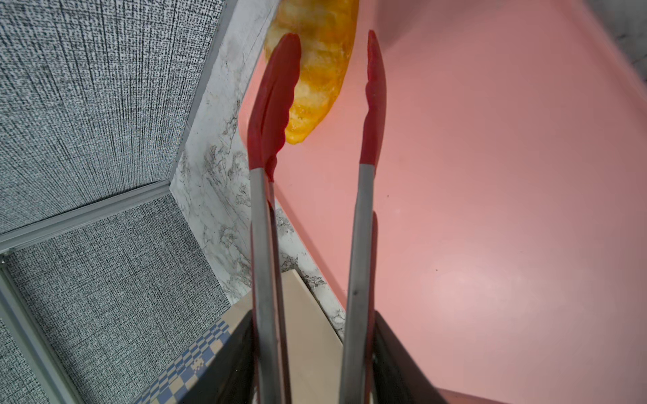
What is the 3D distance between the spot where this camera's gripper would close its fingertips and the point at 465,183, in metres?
0.132

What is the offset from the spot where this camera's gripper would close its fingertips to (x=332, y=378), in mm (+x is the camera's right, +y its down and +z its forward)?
(26, 188, 218)

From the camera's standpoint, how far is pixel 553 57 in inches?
4.26

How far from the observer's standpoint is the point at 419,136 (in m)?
0.162

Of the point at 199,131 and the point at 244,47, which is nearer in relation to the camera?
the point at 244,47

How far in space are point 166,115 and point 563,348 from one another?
592 mm

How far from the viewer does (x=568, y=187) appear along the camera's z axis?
0.121 meters

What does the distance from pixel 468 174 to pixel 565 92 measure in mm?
56

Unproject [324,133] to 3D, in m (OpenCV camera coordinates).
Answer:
(0.009, -0.055, 0.218)

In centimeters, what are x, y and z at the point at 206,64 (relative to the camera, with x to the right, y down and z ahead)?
(-16.5, -18.7, 34.6)

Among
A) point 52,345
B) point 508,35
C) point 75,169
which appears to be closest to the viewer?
point 508,35

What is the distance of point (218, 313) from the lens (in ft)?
2.530

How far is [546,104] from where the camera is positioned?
0.115m

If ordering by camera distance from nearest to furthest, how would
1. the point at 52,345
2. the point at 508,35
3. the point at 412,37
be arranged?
1. the point at 508,35
2. the point at 412,37
3. the point at 52,345

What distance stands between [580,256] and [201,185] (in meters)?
0.554

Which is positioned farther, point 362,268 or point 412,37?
point 412,37

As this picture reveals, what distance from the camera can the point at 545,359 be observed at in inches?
6.32

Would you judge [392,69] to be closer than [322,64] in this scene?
No

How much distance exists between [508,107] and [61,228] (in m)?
0.916

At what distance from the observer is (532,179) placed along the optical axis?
13.0 centimetres

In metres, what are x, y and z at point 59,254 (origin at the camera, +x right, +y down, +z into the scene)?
(-0.668, 0.148, 0.592)

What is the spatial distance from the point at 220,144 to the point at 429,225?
1.091 ft

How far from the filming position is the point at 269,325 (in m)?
0.076

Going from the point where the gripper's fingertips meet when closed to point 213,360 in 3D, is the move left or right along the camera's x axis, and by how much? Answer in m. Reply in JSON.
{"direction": "left", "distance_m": 0.029}

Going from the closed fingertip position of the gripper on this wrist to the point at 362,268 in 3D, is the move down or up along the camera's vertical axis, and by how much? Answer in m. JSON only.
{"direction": "up", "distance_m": 0.026}

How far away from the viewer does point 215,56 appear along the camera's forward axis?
0.318m

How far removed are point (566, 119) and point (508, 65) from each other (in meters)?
0.038
